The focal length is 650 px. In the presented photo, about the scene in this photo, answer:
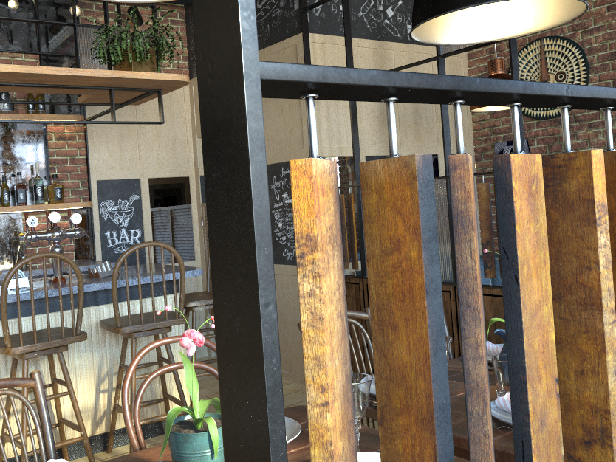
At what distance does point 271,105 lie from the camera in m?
4.87

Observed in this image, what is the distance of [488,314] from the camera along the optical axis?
353 cm

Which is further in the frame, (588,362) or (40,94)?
(40,94)

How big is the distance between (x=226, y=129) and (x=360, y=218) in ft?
12.8

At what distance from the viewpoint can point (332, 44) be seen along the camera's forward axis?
468 cm

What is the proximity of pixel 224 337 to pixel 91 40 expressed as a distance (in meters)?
4.47

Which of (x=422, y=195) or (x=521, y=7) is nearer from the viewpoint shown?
(x=422, y=195)

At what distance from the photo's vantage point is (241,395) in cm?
37

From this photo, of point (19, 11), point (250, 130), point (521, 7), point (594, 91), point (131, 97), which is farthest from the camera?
point (19, 11)

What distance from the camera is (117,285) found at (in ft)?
11.0

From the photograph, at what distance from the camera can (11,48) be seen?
191 inches

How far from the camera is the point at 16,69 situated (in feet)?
10.7

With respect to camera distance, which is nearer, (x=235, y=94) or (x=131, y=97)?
(x=235, y=94)

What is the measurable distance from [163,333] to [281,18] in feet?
8.18

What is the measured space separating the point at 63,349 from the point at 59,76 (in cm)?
148

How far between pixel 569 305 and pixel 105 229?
5112 millimetres

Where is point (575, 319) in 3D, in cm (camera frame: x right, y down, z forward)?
(23, 8, 59)

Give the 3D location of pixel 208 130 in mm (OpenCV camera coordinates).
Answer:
(-59, -59, 380)

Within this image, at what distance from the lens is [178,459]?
4.54 feet

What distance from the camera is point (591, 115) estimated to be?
4.84 m

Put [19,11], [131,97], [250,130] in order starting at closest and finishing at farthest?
[250,130]
[131,97]
[19,11]

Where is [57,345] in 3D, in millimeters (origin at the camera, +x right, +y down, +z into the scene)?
(-1220, 558, 3108)

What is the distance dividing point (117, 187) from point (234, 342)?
17.3ft
